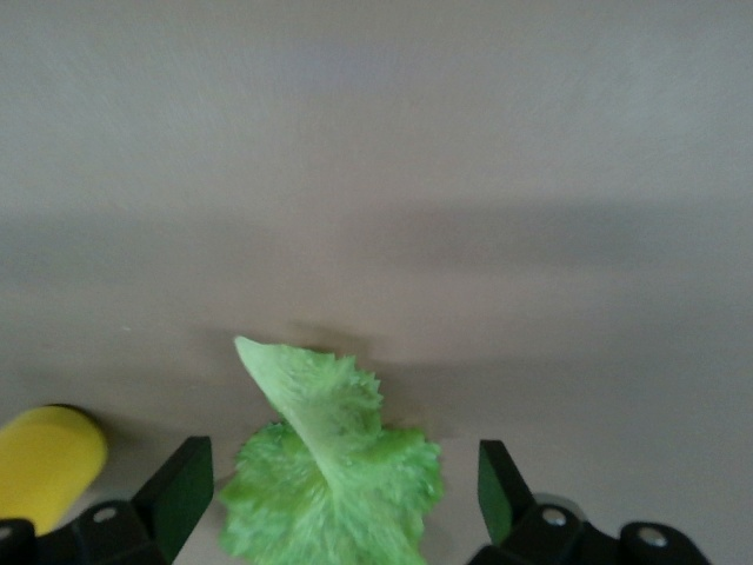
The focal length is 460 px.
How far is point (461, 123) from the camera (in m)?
0.21
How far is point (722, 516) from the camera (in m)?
0.27
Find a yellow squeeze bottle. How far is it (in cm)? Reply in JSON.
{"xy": [45, 465], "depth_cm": 19.8}
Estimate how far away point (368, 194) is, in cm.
21.4
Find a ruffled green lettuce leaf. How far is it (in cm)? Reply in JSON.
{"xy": [335, 483], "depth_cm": 22.3}
